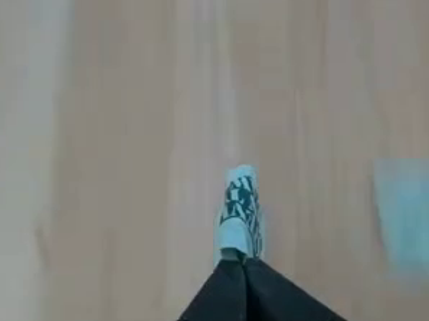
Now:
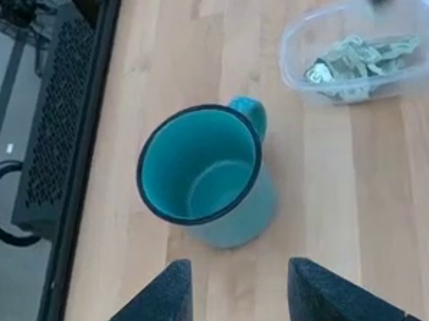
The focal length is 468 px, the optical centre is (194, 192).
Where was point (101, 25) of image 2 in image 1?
out of view
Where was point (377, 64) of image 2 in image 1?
out of view
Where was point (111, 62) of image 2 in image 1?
out of view
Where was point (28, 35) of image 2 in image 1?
out of view
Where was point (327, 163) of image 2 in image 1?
out of view
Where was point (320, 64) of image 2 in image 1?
out of view
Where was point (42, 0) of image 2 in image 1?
out of view
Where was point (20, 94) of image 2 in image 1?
out of view
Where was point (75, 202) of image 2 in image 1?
out of view
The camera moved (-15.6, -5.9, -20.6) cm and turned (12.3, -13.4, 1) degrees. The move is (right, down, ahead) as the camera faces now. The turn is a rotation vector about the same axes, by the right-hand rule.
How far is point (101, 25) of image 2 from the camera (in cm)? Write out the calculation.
Same point in image 1: out of view, so can't triangulate
Estimated depth ≈ 64.6 cm
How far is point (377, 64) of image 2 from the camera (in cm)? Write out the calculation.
Same point in image 1: out of view, so can't triangulate
Estimated depth ≈ 45.7 cm
